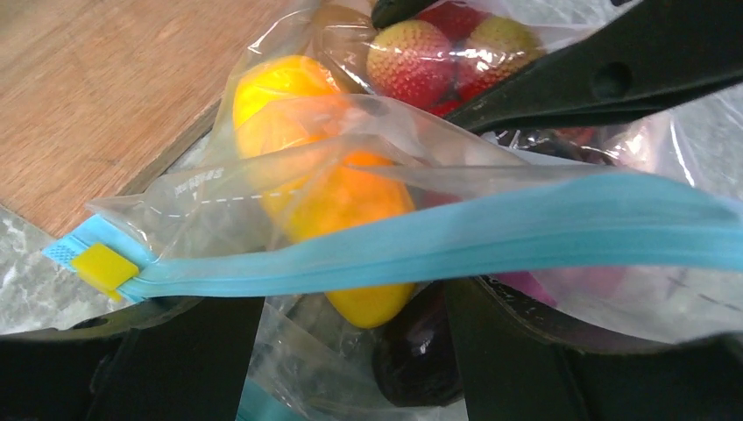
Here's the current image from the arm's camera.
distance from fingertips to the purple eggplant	1.8 inches.
